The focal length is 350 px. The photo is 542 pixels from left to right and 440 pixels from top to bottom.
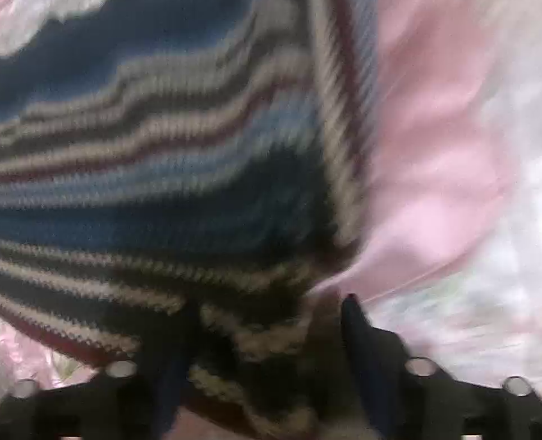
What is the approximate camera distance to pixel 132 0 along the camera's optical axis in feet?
0.726

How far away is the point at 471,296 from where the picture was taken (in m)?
0.113

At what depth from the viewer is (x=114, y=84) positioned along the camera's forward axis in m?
0.192

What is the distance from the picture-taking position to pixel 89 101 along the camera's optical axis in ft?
0.634

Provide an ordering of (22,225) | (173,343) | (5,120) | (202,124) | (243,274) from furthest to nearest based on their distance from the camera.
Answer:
(5,120) > (22,225) > (202,124) > (243,274) > (173,343)

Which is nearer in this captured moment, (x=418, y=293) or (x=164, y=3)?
(x=418, y=293)

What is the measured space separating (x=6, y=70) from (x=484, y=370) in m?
0.461

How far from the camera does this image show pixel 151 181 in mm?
167

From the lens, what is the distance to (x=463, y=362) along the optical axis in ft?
0.359

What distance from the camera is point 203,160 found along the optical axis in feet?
0.521

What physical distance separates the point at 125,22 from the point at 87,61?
42mm

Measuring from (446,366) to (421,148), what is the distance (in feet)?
0.288

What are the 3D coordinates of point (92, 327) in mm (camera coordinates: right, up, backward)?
(-99, -60, -166)

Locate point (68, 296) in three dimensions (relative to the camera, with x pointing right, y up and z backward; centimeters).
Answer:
(-11.9, -4.6, -17.4)

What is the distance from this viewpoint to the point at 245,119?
154 millimetres

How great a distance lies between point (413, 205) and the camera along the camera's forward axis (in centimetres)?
12.6

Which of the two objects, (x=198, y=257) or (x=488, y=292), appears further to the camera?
(x=198, y=257)

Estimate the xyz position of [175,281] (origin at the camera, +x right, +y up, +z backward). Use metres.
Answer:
(-0.044, -0.029, -0.153)

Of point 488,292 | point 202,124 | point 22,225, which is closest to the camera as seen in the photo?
point 488,292

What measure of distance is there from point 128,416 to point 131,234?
0.377ft

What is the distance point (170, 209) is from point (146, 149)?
3.8 cm

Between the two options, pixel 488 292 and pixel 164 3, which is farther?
pixel 164 3

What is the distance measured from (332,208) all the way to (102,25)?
0.239 metres
